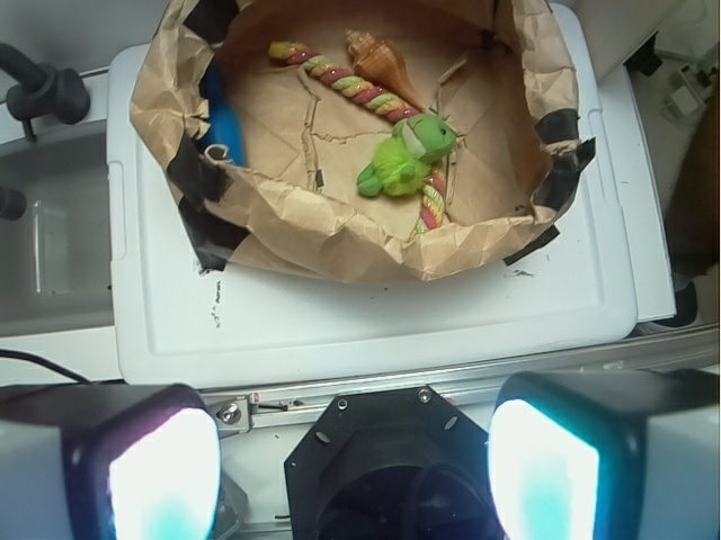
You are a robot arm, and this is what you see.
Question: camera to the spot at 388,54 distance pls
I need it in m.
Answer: 0.281 metres

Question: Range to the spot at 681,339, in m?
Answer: 0.288 metres

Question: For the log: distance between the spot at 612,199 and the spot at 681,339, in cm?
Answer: 13.3 centimetres

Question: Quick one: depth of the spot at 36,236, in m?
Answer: 0.415 metres

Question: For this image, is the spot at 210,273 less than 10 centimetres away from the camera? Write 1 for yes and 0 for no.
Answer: 0

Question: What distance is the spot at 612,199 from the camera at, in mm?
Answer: 295 millimetres

